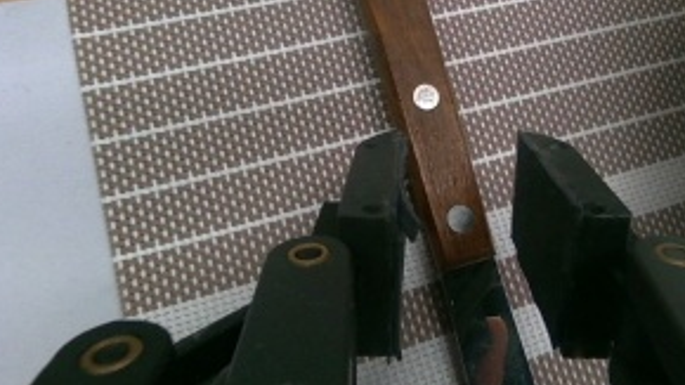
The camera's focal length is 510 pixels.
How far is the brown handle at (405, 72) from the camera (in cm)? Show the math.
Real size ≈ 1.4 cm
Edges: (382, 79), (441, 62)
Apparent size = sqrt((441 - 382)^2 + (79 - 62)^2) = 61 px
Distance from the camera = focal length * real size / apparent size = 510 * 1.4 / 61 = 11.7 cm
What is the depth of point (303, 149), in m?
0.116
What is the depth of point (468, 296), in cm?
10.9
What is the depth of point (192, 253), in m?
0.108
